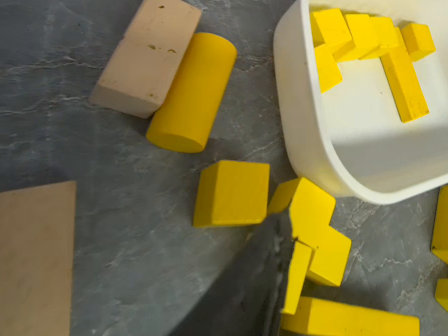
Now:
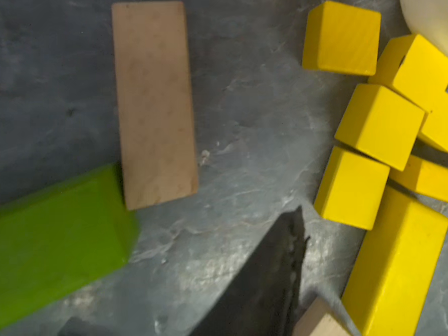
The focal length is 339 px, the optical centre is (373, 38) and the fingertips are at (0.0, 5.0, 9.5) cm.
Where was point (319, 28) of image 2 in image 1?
[213, 188]
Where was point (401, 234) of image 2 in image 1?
out of view
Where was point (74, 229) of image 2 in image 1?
out of view
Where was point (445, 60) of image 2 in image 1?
[327, 197]
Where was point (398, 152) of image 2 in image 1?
[289, 296]
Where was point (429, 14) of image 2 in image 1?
[310, 159]
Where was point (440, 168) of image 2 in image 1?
[330, 304]
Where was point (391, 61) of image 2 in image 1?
[279, 205]
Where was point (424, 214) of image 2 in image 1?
out of view
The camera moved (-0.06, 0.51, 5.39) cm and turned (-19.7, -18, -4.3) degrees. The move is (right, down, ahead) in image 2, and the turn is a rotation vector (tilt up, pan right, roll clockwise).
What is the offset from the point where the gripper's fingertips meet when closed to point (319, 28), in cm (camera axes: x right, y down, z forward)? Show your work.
Same point in image 1: (213, 188)
Lens distortion: small, but non-square pixels can throw off triangulation
Estimated depth ~ 15.5 cm
Right of the camera = (x - centre x) * depth / focal length = (319 - 373) * 15.5 / 339 = -2.5 cm
Down from the camera = (y - centre y) * depth / focal length = (28 - 38) * 15.5 / 339 = -0.5 cm
From the fingertips = (right, down, depth) - fingertips = (-2.5, -0.5, 15.5) - (0.0, 5.0, 9.5) = (-2.5, -5.5, 6.0) cm
Would closing now pinch that exact spot? no
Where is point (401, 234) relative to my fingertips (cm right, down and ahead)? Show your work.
Same point in image 1: out of view, so can't triangulate
Estimated depth ~ 16.3 cm
Right of the camera ~ 1.3 cm
Down from the camera ~ 8.8 cm
From the fingertips = (right, down, depth) - fingertips = (1.3, 8.8, 16.3) - (0.0, 5.0, 9.5) = (1.3, 3.8, 6.8) cm
Would closing now pinch that exact spot? no
